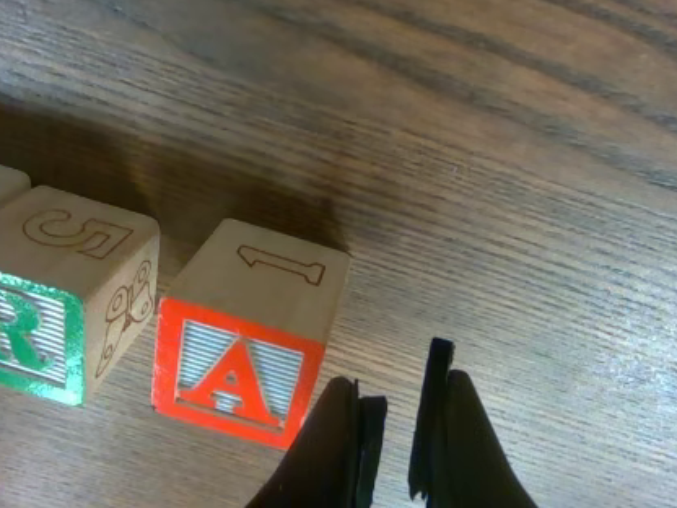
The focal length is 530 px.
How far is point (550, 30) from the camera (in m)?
0.092
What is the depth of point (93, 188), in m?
0.118
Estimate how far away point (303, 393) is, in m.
0.097
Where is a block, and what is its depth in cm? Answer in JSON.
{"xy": [248, 305], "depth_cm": 9.4}
